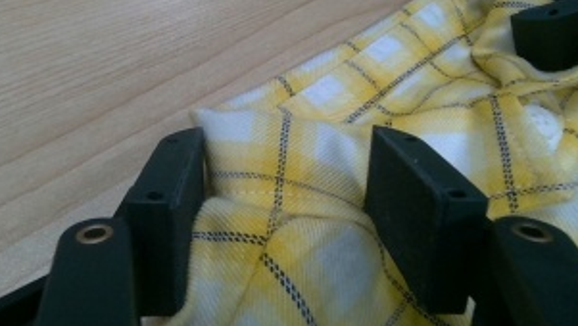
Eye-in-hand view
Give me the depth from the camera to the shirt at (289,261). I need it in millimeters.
Approximately 86 mm.
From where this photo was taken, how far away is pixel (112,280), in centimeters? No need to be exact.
Roughly 5 cm from the viewpoint.
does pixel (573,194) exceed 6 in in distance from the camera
No
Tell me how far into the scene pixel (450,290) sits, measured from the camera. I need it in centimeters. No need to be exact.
Roughly 8 cm from the viewpoint.
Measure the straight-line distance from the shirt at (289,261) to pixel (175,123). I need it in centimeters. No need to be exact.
I'd say 6 cm.
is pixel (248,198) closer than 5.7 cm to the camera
No
